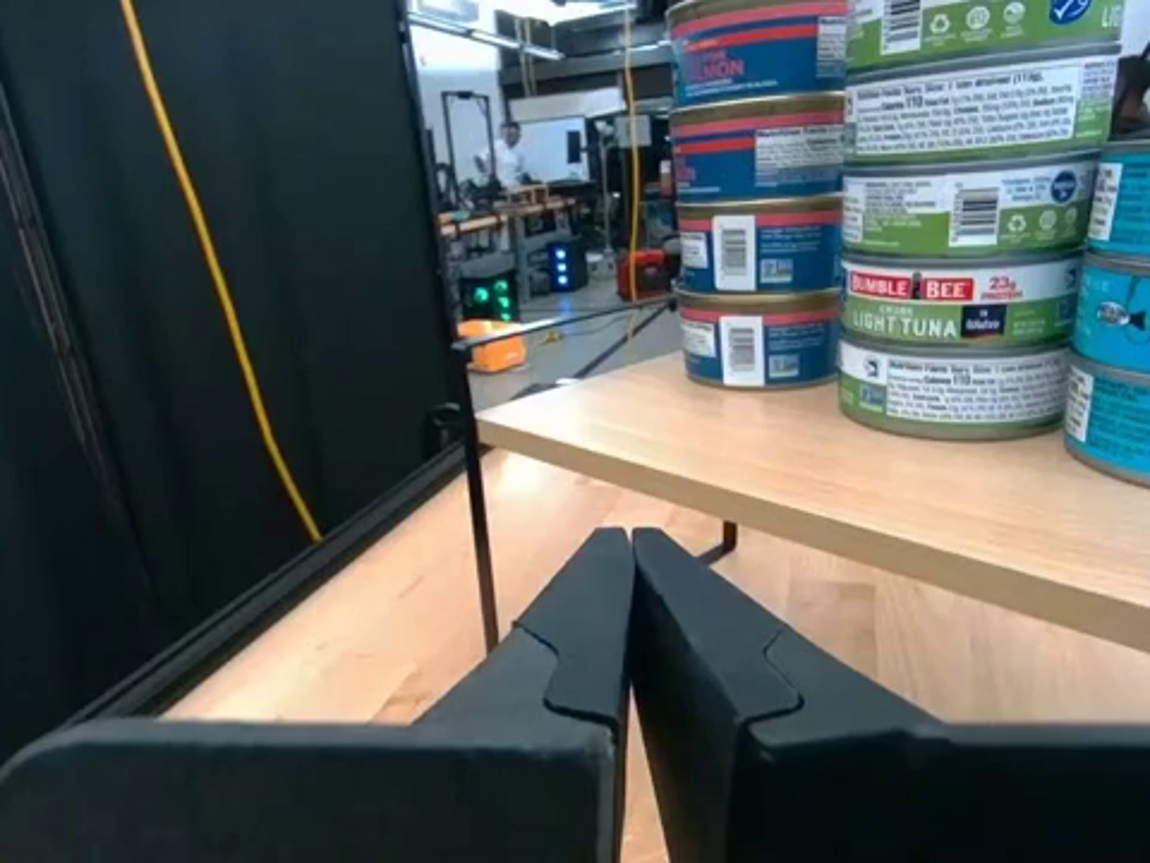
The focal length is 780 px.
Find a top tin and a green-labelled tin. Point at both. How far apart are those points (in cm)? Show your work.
Top tin: pixel (755, 46), depth ≈ 31.9 cm
Green-labelled tin: pixel (947, 394), depth ≈ 28.1 cm
Offset in the image plane ≈ 15.8 cm
Depth offset = 31.9 - 28.1 = 3.8 cm
Straight-line distance = √(offset in the image plane² + depth offset²) = √(15.8² + 3.8²) = 16.3 cm
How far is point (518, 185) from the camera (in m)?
5.36
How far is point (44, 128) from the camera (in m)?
1.46
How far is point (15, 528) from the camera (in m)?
1.32
